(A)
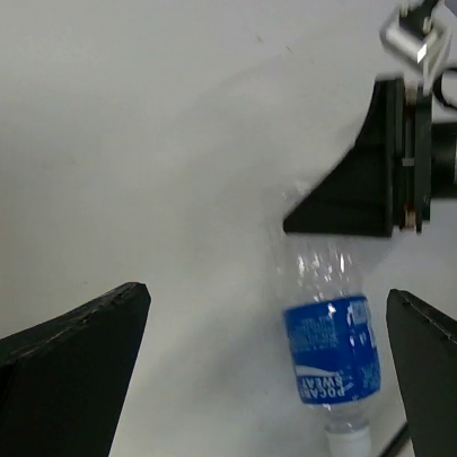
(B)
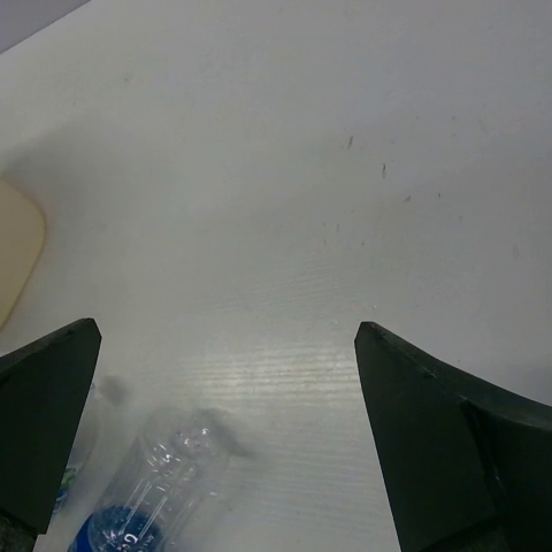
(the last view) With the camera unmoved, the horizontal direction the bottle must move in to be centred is right.
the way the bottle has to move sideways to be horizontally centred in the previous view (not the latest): left.
